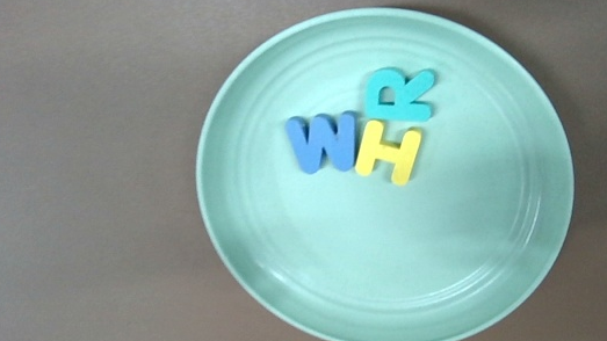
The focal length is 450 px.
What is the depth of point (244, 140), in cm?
25.3
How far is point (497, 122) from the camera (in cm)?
23.2
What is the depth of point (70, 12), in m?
0.243
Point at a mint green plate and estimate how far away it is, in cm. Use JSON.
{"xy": [370, 262], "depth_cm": 28.5}
